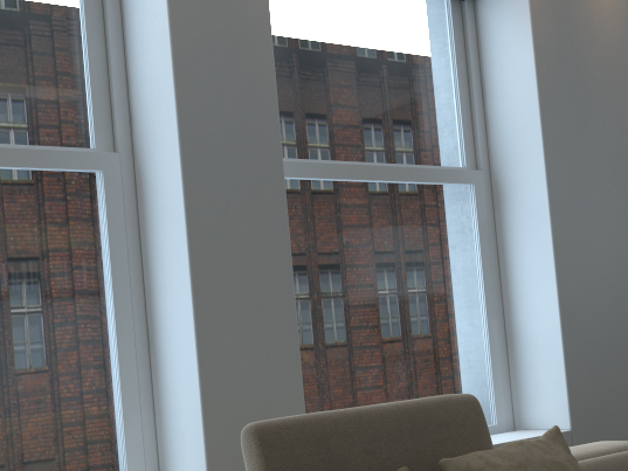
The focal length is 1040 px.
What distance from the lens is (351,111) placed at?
431 centimetres

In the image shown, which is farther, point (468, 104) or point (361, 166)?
point (468, 104)

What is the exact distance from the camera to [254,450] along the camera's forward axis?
256 centimetres

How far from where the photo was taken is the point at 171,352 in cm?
345

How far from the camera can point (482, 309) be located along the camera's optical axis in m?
4.54

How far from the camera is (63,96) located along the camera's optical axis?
11.8ft

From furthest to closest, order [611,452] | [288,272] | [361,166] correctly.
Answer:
[361,166] > [288,272] > [611,452]

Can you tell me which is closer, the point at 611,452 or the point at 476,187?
the point at 611,452

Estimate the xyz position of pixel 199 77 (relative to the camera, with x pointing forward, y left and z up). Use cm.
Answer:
(347, 37, 51)

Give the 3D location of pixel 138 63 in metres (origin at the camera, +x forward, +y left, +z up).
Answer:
(3.61, 0.59, 0.58)

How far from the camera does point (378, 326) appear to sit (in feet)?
13.7

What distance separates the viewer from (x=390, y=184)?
4327mm

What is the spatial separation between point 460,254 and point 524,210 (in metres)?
0.34

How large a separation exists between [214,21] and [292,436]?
5.11ft

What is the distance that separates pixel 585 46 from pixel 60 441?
2856mm

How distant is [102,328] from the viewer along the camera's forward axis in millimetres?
3502

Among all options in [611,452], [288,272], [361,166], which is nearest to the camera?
[611,452]

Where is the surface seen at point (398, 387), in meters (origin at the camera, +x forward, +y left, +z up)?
(4.20, -0.34, -0.62)

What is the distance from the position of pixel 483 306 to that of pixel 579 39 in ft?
4.18

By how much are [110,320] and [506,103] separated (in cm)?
206

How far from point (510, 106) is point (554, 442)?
199 cm

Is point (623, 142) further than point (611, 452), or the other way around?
point (623, 142)

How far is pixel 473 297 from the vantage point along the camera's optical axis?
14.8 ft
